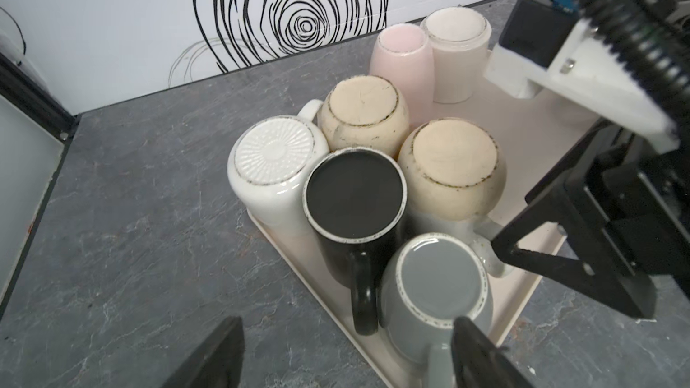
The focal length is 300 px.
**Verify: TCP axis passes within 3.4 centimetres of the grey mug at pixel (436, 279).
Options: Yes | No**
No

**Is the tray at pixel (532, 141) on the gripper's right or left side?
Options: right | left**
right

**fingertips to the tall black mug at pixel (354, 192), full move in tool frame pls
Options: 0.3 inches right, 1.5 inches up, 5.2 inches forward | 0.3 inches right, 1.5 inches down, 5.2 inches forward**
0.3 inches right, 1.5 inches down, 5.2 inches forward

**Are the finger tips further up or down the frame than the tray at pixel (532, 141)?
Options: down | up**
down

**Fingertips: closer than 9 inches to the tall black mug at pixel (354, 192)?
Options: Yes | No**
Yes

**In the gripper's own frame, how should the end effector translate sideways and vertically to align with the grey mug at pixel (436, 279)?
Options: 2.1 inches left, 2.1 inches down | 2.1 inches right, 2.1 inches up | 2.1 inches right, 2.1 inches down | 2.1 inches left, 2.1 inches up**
2.1 inches right, 2.1 inches down

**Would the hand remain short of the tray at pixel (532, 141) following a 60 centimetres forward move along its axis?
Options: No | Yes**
No

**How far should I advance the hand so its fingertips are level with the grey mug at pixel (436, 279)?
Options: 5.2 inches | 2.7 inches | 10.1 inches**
2.7 inches

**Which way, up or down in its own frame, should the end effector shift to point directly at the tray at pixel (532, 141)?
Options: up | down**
down

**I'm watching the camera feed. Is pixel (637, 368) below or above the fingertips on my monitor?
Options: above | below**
below

